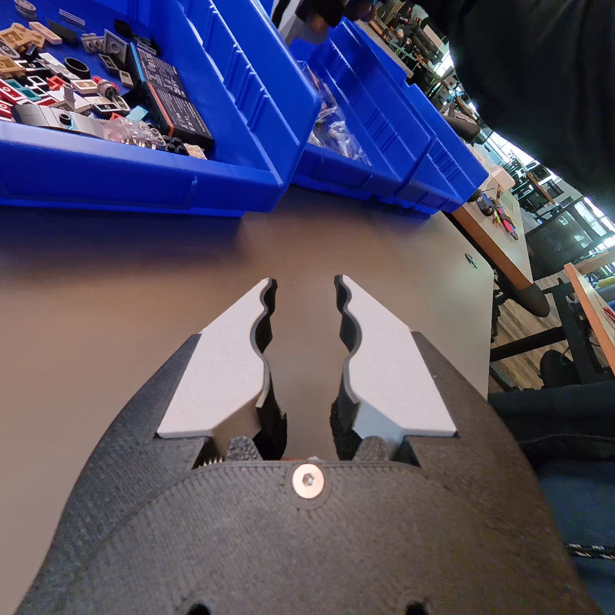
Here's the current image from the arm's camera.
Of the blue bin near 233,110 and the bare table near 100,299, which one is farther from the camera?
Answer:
The blue bin.
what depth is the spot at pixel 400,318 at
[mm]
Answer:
274 millimeters.
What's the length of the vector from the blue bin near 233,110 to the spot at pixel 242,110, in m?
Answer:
0.009 meters.
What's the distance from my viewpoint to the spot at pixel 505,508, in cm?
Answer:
5.0 centimeters.
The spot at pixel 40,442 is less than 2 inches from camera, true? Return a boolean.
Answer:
False
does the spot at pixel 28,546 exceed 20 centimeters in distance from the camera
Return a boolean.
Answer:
False
